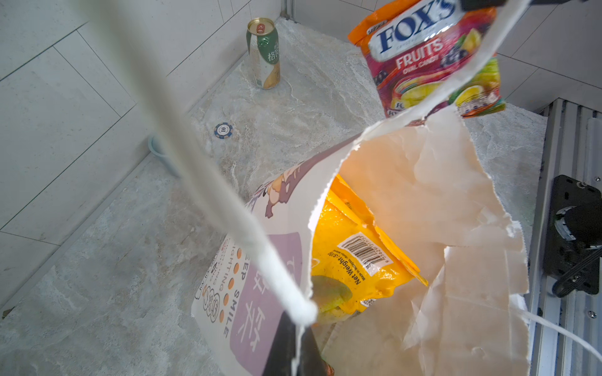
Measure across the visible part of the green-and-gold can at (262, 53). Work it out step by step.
Physical size ≈ 6.5 cm
Endpoints: (249, 55), (279, 51)
Size in the image = √((279 − 249)² + (55 − 51)²) = 30 px
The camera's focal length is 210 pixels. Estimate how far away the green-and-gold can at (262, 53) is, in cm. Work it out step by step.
Distance from the camera = focal length × physical size / size in the image = 210 × 6.5 / 30 = 45.5 cm
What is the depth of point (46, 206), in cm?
35.9
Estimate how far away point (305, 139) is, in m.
0.465
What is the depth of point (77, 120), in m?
0.354
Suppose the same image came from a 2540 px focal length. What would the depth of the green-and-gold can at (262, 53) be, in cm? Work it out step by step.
Distance from the camera = focal length × physical size / size in the image = 2540 × 6.5 / 30 = 550.3 cm
